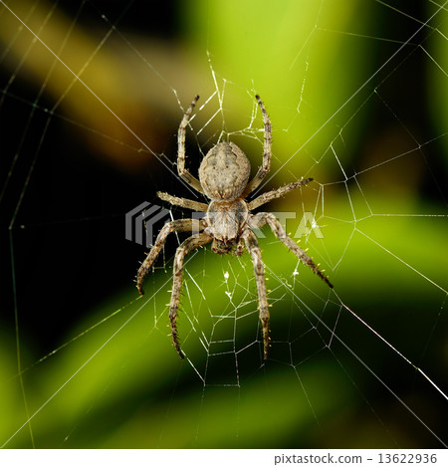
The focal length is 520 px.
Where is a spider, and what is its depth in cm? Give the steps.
Location: (224, 216)
Opposite edges: (182, 357), (256, 97)
Span in pixels = √((256 − 182)² + (357 − 97)²) = 270 px
Physical span ≈ 3.2 cm
Distance from the camera = focal length × physical span ÷ span in pixels = 520 × 3.2 ÷ 270 = 6.2 cm
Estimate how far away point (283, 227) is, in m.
0.06
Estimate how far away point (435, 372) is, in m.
0.05
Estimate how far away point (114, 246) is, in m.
0.06
